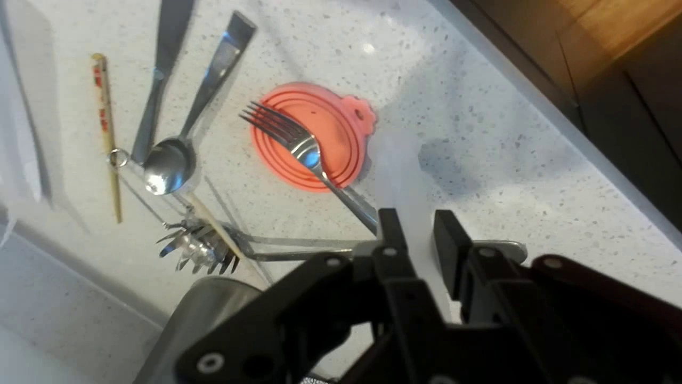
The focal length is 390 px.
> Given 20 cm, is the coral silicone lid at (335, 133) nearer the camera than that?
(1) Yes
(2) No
(2)
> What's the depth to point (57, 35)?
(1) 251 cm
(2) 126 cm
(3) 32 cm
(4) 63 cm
(3)
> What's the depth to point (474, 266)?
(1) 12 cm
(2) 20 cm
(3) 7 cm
(1)
